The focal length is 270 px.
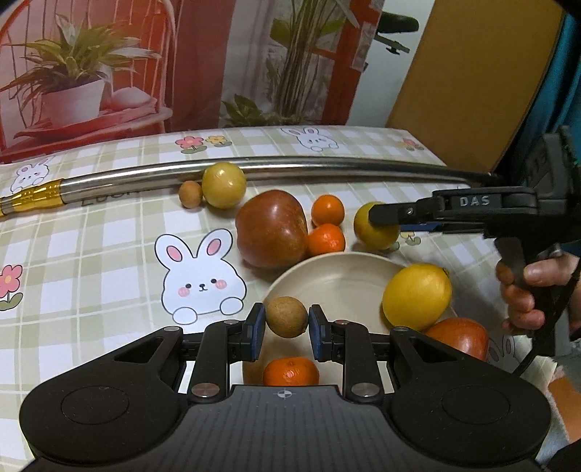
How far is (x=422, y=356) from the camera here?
82 mm

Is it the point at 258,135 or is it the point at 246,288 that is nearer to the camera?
the point at 246,288

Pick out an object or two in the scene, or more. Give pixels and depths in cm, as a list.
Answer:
- large red apple (272, 228): 20.4 cm
- dimpled mandarin (290, 371): 15.0 cm
- shiny red fruit (460, 335): 16.1 cm
- long polished steel tube (290, 165): 32.1 cm
- small brown fruit (286, 317): 14.6 cm
- bowl (326, 275): 23.1 cm

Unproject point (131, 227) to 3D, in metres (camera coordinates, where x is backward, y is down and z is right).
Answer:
(-0.238, -0.018, -0.150)

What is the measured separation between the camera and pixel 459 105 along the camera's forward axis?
0.48m

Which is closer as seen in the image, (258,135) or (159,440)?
(159,440)

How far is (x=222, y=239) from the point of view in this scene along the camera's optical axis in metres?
0.25

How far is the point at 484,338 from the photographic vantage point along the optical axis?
15.2cm

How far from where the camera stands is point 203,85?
506 mm

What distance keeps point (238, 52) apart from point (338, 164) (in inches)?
14.95

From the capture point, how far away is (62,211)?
0.23 metres

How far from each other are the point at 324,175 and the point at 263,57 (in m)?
0.39

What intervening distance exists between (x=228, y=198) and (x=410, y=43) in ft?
3.47

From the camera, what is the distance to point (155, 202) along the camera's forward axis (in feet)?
0.88

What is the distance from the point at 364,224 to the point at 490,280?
23.3 cm

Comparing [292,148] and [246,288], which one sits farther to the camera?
[292,148]

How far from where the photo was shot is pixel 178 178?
0.903ft

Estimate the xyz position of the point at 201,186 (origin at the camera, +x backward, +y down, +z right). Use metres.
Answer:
(-0.265, -0.061, -0.084)
